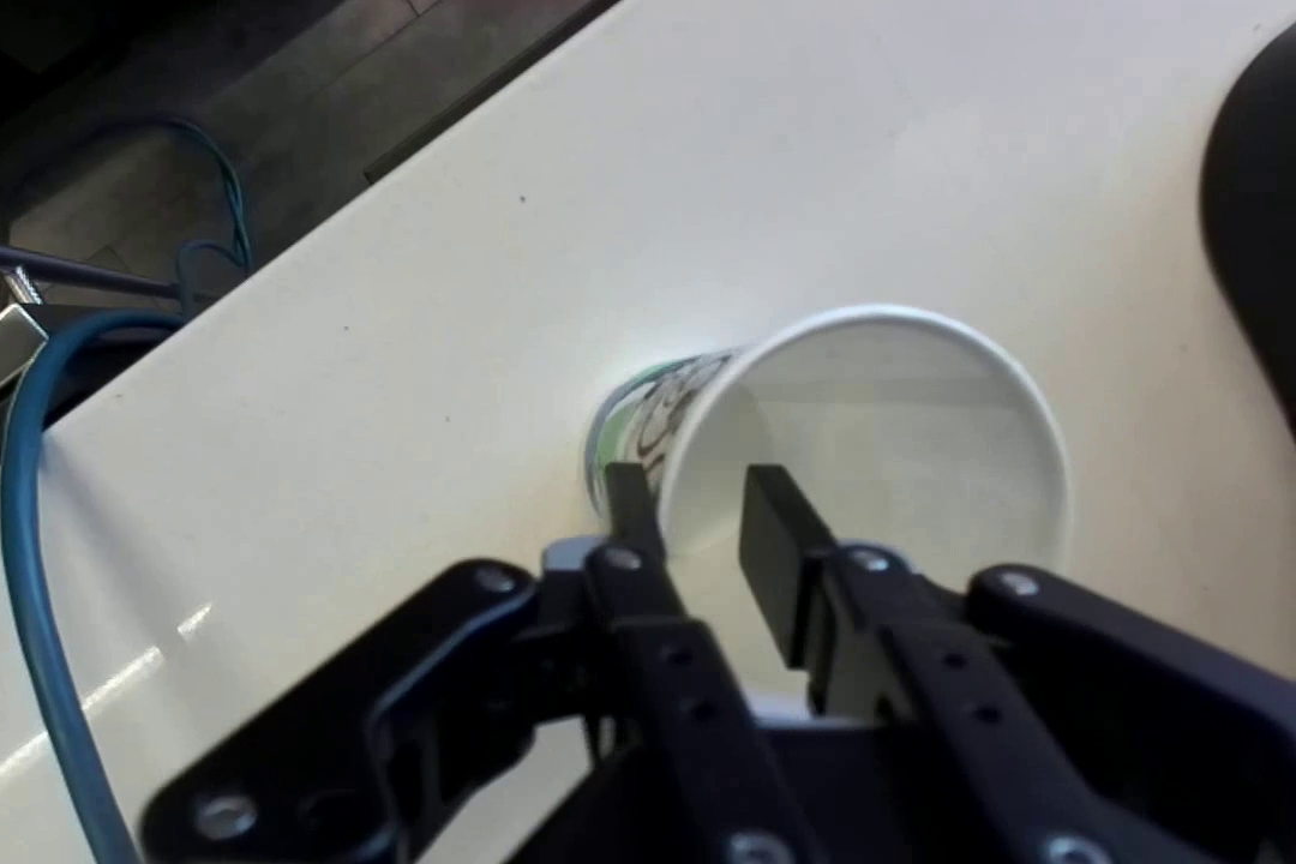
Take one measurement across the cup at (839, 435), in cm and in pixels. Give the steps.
Actual span: about 12.1 cm
Edge pixels: (598, 411), (1065, 458)
Apparent span = sqrt((1065 - 598)^2 + (458 - 411)^2) = 469 px
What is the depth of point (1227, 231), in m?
0.293
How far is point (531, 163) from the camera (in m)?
0.255
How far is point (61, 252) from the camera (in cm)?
101.9
